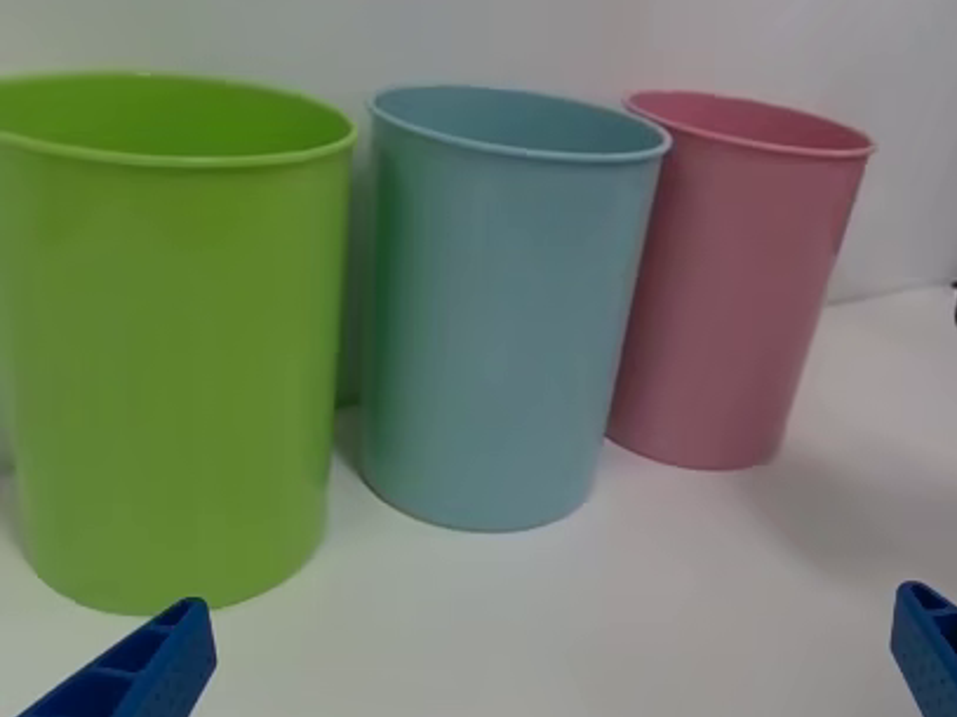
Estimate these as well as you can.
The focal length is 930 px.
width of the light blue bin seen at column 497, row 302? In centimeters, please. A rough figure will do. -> My estimate is 14 centimetres.
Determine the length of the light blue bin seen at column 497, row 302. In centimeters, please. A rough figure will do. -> Around 27 centimetres, longest side.
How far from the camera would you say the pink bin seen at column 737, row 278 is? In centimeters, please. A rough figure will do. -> It's roughly 56 centimetres from the lens.
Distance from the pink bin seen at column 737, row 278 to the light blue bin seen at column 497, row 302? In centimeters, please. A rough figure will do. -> ~18 centimetres
